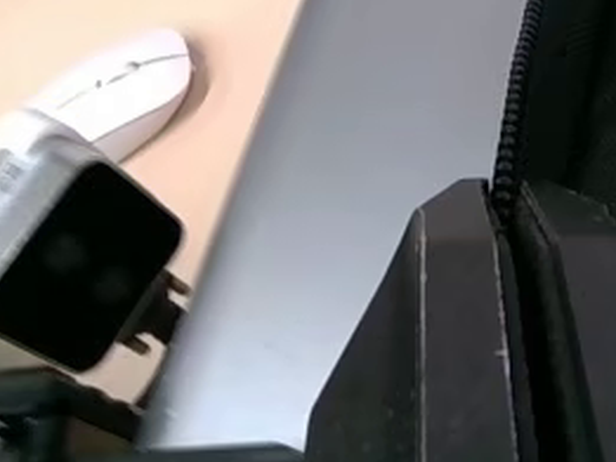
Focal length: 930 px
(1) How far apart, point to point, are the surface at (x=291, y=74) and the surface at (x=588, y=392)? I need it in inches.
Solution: 5.9 in
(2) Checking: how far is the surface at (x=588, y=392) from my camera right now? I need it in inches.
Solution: 2.5 in
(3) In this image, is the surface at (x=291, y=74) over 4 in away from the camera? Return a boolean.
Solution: true
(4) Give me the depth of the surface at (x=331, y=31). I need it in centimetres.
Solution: 20.5 cm
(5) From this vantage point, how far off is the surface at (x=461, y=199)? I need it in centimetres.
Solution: 8.7 cm
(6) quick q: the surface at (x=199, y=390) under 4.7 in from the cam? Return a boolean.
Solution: false
